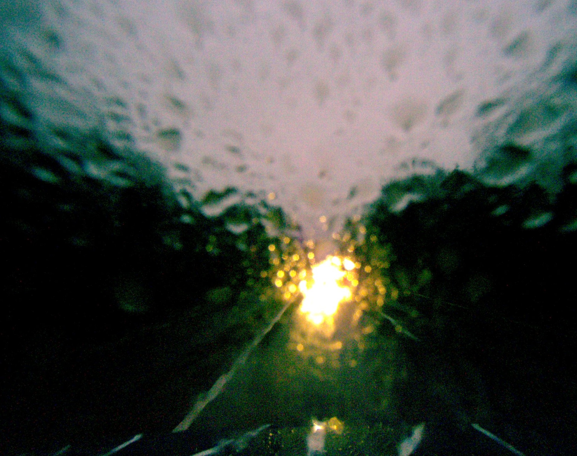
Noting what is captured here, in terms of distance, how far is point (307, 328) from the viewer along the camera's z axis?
26.4 feet

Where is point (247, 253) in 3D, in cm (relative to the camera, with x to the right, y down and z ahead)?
(-488, 309, 3685)

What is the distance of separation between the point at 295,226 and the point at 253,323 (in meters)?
70.0

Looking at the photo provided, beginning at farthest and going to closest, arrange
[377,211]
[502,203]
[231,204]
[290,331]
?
[377,211] → [231,204] → [502,203] → [290,331]

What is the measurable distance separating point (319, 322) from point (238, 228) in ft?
83.0

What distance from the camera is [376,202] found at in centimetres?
5610

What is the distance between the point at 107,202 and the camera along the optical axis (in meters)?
14.0

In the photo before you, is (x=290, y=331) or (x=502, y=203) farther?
(x=502, y=203)

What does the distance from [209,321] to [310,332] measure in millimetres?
4990

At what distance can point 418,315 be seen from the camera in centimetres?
960

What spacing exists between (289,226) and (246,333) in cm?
5934

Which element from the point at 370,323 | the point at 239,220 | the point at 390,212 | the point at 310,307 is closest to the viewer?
the point at 370,323

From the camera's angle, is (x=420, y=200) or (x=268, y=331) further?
(x=420, y=200)

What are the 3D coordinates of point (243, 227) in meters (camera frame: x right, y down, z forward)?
(-4.66, 0.01, 32.75)

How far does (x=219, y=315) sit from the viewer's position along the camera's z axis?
1232 centimetres

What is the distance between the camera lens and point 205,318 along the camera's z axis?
38.9 ft

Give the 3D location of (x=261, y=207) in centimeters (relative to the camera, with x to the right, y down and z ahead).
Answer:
(-498, -372, 5777)

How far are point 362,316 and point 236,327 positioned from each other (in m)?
4.13

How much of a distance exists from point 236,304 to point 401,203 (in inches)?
1388

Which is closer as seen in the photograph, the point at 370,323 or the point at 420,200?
the point at 370,323

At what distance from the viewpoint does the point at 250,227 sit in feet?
114

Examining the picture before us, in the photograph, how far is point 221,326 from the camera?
9.94m

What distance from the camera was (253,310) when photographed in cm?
1325
